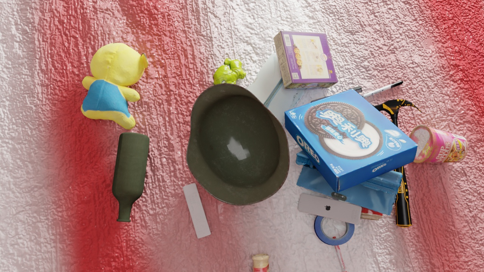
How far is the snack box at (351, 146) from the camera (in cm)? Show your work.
Endpoints: (285, 112), (414, 159)
Physical size ≈ 31.2 cm
Apparent size = √((414 - 285)² + (159 - 112)²) = 137 px
Focal length ≈ 350 px
Depth = focal length × physical size / apparent size = 350 × 31.2 / 137 = 79.7 cm
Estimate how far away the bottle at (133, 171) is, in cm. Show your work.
Endpoints: (134, 132), (122, 222)
Physical size ≈ 21.4 cm
Apparent size = √((134 - 122)² + (222 - 132)²) = 91 px
Depth = focal length × physical size / apparent size = 350 × 21.4 / 91 = 82.3 cm
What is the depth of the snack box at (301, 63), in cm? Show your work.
Endpoints: (274, 36), (337, 82)
Physical size ≈ 20.0 cm
Apparent size = √((337 - 274)² + (82 - 36)²) = 78 px
Depth = focal length × physical size / apparent size = 350 × 20.0 / 78 = 89.7 cm
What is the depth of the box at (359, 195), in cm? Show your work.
Endpoints: (295, 161), (400, 185)
Physical size ≈ 25.0 cm
Apparent size = √((400 - 295)² + (185 - 161)²) = 108 px
Depth = focal length × physical size / apparent size = 350 × 25.0 / 108 = 81.0 cm
